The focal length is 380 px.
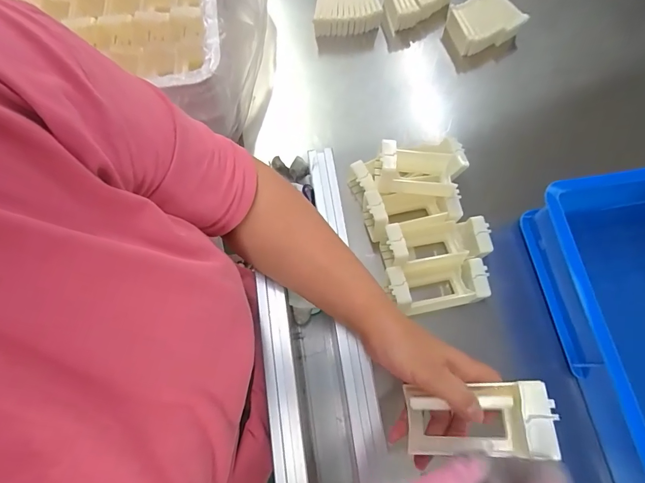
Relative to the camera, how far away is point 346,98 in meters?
0.647

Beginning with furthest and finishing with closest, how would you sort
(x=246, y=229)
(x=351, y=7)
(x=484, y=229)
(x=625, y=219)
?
1. (x=351, y=7)
2. (x=625, y=219)
3. (x=484, y=229)
4. (x=246, y=229)

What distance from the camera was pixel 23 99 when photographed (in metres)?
0.165

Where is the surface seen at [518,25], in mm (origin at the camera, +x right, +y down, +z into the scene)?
(319, -352, 616)

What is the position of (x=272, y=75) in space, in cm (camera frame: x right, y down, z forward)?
(-8.9, -29.4, 67.0)

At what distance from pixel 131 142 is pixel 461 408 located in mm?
275

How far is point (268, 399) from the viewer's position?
1.194 feet

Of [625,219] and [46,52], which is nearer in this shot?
[46,52]

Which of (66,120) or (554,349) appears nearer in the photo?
(66,120)

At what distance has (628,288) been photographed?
53.4cm

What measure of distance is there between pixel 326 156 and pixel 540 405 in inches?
12.28

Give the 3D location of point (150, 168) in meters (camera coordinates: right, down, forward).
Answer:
(-0.104, -0.044, 0.230)

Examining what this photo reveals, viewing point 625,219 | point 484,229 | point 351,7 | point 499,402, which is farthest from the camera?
point 351,7

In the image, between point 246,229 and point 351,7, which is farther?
point 351,7

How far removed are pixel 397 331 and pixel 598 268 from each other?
1.388 ft

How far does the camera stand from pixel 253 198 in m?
0.327

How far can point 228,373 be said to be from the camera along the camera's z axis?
0.876ft

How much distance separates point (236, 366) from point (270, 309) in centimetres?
10.3

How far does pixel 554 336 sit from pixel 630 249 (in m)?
0.182

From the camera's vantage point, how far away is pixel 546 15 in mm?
1229

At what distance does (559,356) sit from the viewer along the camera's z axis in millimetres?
491

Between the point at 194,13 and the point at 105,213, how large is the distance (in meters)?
0.462

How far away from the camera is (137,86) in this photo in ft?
0.779
